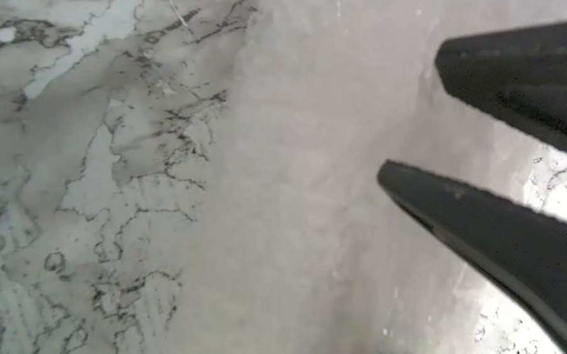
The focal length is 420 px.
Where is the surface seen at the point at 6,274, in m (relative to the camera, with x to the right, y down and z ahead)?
(-0.074, 0.025, 0.143)

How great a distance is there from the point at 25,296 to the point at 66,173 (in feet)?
0.111

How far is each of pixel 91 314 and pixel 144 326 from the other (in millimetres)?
15

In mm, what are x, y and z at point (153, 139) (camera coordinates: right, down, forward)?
(-39, -12, 150)

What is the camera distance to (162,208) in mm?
150

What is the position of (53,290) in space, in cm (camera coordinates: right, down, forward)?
(-6.4, 3.0, 14.5)

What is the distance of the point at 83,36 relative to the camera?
146 mm

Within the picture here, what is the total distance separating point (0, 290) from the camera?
0.143m

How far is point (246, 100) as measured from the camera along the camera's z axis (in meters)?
0.153

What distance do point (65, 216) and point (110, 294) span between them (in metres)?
0.026

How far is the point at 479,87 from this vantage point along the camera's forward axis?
8.8 centimetres

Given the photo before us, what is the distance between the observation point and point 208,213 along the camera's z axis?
0.497ft

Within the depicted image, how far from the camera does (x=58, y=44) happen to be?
0.145 metres

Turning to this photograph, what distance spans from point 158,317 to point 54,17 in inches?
3.63

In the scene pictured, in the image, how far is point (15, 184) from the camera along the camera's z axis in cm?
14.3

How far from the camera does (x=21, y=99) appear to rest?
0.143 metres
